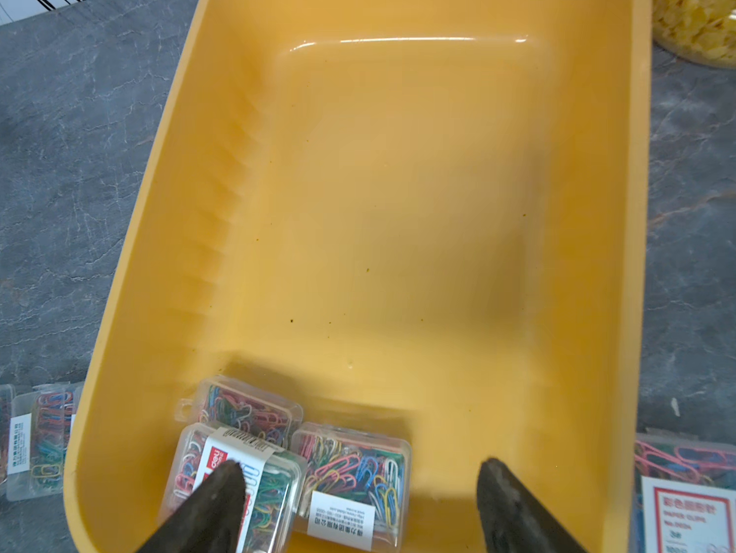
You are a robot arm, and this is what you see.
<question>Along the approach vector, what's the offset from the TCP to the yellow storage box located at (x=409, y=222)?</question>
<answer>~15.6 cm</answer>
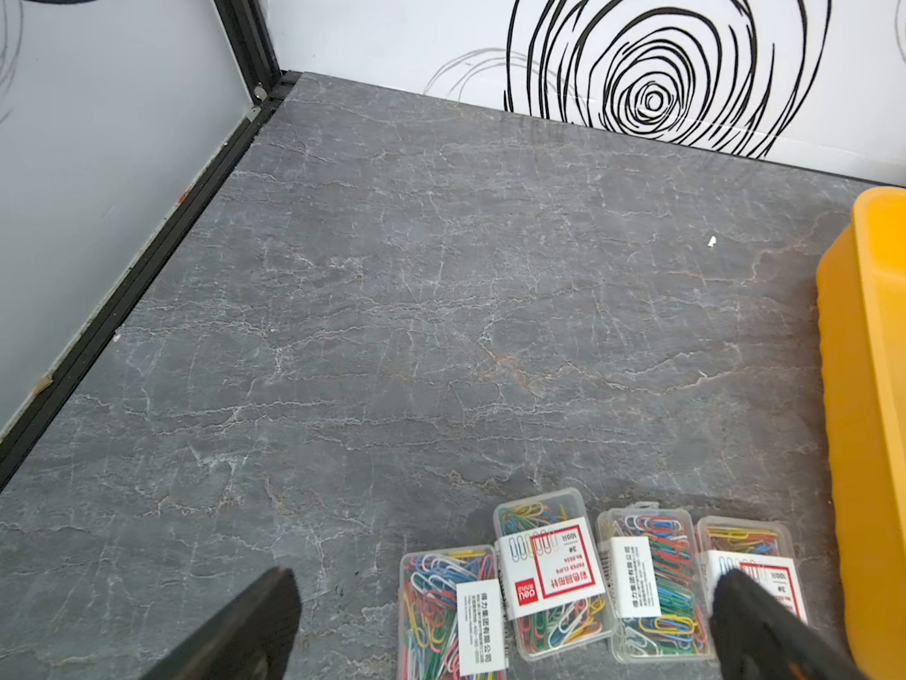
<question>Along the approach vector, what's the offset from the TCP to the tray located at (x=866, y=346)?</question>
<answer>~17.9 cm</answer>
